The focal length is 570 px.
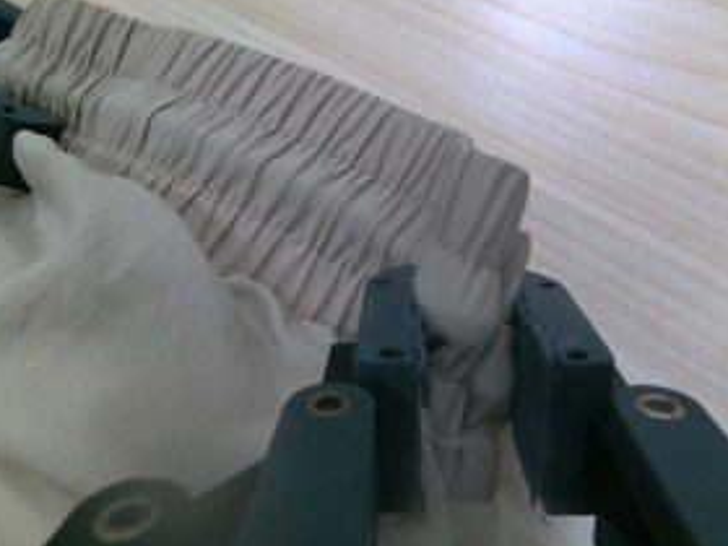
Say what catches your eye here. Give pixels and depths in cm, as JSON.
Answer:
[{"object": "waistband", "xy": [289, 139], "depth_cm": 13.8}]

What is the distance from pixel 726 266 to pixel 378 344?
95 millimetres

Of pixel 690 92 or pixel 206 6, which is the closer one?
pixel 690 92

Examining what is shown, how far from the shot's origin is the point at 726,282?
0.400 ft

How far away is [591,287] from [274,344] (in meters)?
0.073

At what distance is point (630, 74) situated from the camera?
0.161m

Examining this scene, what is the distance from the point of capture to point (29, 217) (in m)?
0.146

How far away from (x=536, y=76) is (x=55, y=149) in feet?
0.434

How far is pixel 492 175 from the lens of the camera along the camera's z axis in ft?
0.313

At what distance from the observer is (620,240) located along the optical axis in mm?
133

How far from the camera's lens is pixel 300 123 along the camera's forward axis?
0.139 meters

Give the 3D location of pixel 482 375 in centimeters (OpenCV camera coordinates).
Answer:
(2.0, 1.7, 9.1)

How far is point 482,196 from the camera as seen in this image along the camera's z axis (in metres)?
0.096

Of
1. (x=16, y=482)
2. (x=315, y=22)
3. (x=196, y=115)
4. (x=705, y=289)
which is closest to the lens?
(x=16, y=482)

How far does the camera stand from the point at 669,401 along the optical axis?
0.066 m

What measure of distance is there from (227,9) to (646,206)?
6.49 inches

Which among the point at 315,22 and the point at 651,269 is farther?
the point at 315,22

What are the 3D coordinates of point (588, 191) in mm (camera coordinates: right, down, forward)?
(58, -21, 142)
